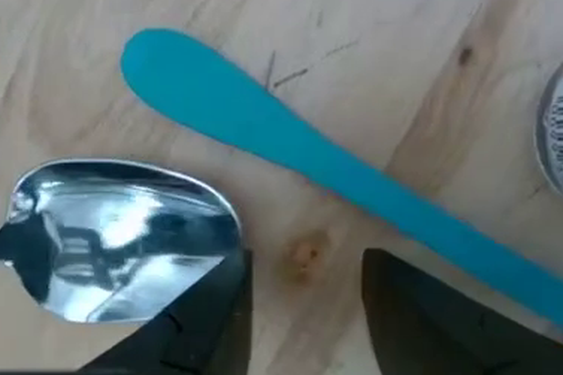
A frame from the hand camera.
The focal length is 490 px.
**Question:** From the camera's viewpoint, on which side of the spoon located at (129,235) is the teal handle located at (377,183) not located: right or left?
**Answer:** left

**Question:** Cutting the print down the middle and keeping only the left piece, would you still have most of the teal handle located at (377,183)?
**Answer:** no

